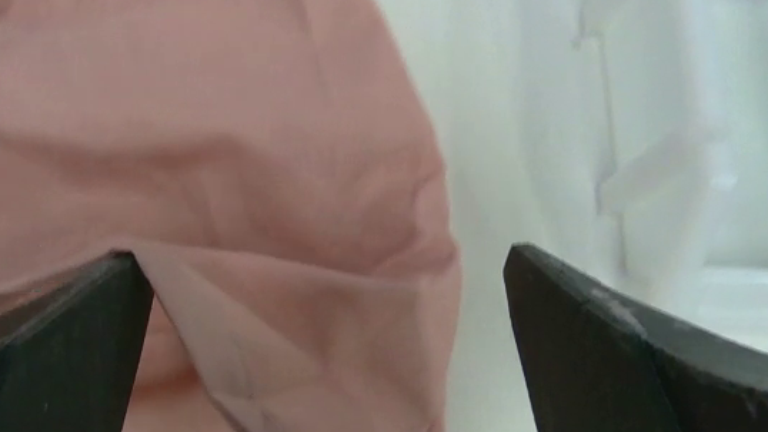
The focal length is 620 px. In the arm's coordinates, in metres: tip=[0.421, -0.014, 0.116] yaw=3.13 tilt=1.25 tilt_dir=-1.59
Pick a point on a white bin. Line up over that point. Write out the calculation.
White bin: pixel (720, 188)
Spot straight below the gripper: (329, 302)
Offset right in the picture: about 0.121 m
Offset up in the picture: about 0.028 m
Picture right, in the arm's axes = (cos(yaw), sin(yaw)) = (cos(3.13), sin(3.13)) = (-1.000, 0.012)
Picture up, in the arm's axes = (-sin(yaw), cos(yaw)) = (-0.012, -1.000)
Move = offset right * picture right + offset up * picture up = 0.121 * (-1.000, 0.012) + 0.028 * (-0.012, -1.000) = (-0.121, -0.027) m
Goal = tip + move = (0.421, -0.014) + (-0.121, -0.027) = (0.300, -0.041) m
Length of the move = sqrt((-0.121)^2 + (-0.027)^2) = 0.124 m
Lined up before moving (within 0.02 m)? 0.124 >= 0.02, so no
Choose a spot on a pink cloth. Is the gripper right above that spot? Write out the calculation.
Pink cloth: pixel (63, 67)
Spot straight below the gripper: (329, 302)
Offset right in the picture: about -0.095 m
Offset up in the picture: about 0.081 m
Picture right, in the arm's axes = (cos(yaw), sin(yaw)) = (cos(3.13), sin(3.13)) = (-1.000, 0.012)
Picture up, in the arm's axes = (-sin(yaw), cos(yaw)) = (-0.012, -1.000)
Move = offset right * picture right + offset up * picture up = -0.095 * (-1.000, 0.012) + 0.081 * (-0.012, -1.000) = (0.094, -0.082) m
Goal = tip + move = (0.421, -0.014) + (0.094, -0.082) = (0.515, -0.096) m
Length of the move = sqrt(0.094^2 + (-0.082)^2) = 0.125 m
Lined up (within 0.02 m)? 0.125 >= 0.02, so no
